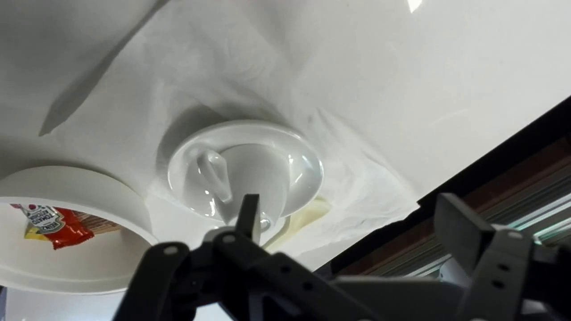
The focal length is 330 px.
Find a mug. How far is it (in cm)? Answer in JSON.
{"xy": [256, 174], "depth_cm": 22.5}
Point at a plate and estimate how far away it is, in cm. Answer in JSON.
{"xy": [299, 154], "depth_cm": 24.6}
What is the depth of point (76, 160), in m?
0.240
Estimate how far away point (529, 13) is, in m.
0.193
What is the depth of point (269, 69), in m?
0.201
